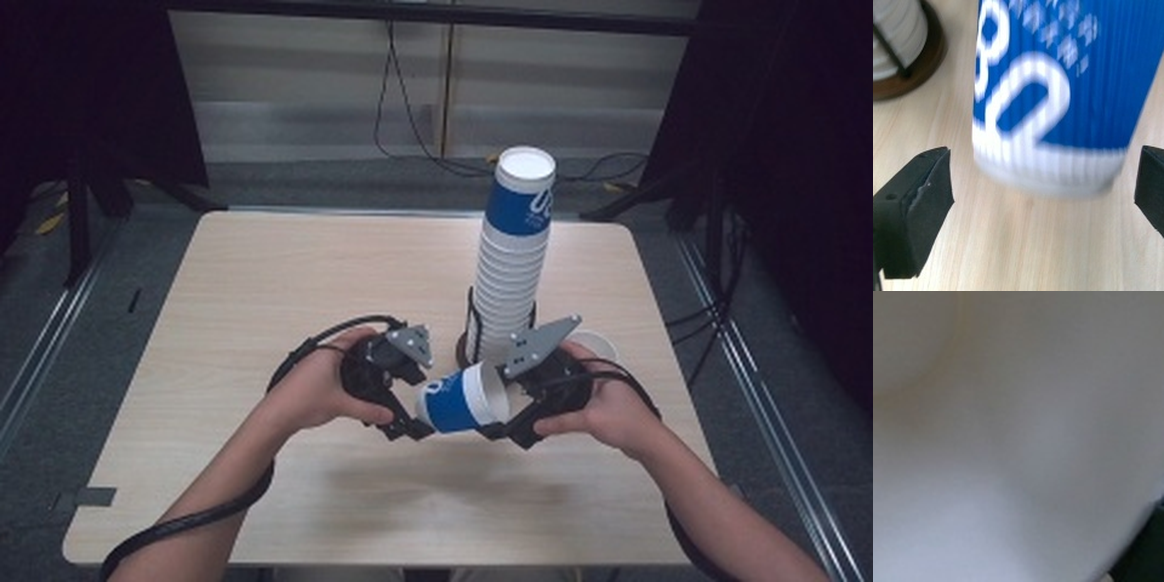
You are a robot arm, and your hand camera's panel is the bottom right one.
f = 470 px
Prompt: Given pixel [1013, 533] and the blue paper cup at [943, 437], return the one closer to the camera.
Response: Pixel [1013, 533] is nearer the lens.

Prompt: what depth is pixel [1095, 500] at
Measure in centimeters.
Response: Approximately 9.6 centimeters.

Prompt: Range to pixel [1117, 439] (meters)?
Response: The camera is 0.093 meters from pixel [1117, 439].

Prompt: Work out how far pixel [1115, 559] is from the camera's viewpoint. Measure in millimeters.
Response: It's roughly 93 millimeters from the lens.

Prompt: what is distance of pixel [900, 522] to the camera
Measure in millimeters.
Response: The camera is 99 millimeters from pixel [900, 522].

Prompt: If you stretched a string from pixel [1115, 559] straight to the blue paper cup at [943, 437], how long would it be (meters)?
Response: Looks like 0.053 meters.

